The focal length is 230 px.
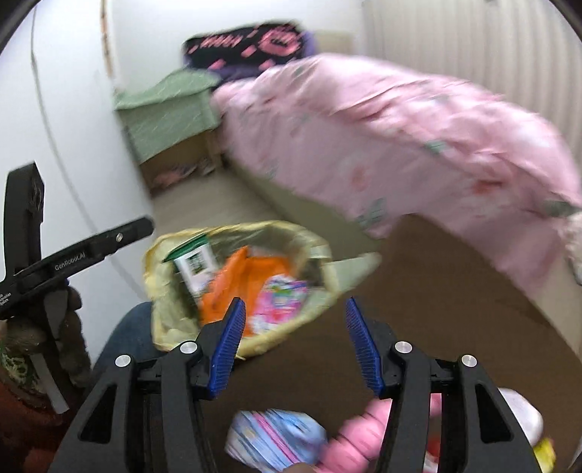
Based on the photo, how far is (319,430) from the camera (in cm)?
13.5

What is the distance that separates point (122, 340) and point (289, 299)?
25.4cm

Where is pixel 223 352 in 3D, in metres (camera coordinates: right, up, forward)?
(-0.026, -0.044, 0.079)

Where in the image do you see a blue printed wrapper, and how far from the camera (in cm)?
[272,440], 12.4 cm

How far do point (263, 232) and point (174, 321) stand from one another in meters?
0.18

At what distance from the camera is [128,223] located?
170mm

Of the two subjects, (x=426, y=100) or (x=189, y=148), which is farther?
(x=189, y=148)

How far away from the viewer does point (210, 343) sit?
0.08 meters

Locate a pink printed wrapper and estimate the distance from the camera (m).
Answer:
[281, 296], 0.314 m

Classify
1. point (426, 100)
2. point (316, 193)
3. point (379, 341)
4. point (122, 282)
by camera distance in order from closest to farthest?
1. point (379, 341)
2. point (426, 100)
3. point (122, 282)
4. point (316, 193)

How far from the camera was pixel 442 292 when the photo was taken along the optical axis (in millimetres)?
228

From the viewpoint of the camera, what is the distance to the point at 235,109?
44.44 inches

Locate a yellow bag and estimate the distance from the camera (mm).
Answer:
[158, 254], 318 mm

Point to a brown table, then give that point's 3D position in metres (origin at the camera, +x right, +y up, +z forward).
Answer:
(446,292), at (0.184, -0.065, 0.228)

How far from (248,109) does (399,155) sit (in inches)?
32.07

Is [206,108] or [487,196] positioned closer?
[487,196]

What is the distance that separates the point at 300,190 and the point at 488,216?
66.1 cm

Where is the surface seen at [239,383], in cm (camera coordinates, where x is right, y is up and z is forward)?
(-4.7, -13.2, 17.7)

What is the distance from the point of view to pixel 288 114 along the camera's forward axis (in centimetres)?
72.0

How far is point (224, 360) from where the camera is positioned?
78 mm

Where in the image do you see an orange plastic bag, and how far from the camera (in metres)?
[238,281], 0.306 metres

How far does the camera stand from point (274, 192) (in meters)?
1.11
